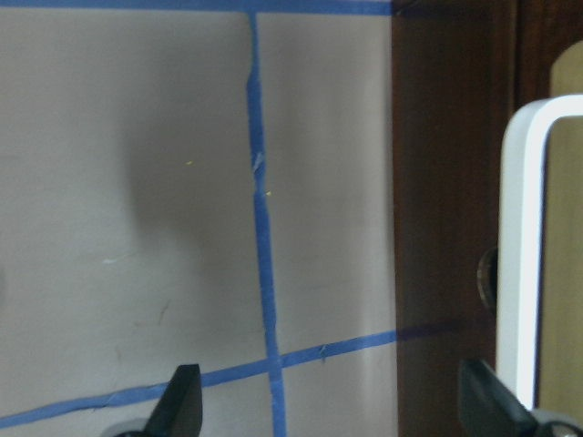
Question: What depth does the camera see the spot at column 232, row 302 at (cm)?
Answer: 29.1 centimetres

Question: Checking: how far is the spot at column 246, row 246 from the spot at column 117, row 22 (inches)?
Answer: 6.3 inches

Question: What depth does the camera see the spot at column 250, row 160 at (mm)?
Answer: 284 millimetres

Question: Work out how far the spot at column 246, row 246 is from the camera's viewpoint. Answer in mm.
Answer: 289 millimetres

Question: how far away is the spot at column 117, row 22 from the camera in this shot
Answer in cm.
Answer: 25.1 centimetres

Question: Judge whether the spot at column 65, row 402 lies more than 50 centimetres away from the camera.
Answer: Nope

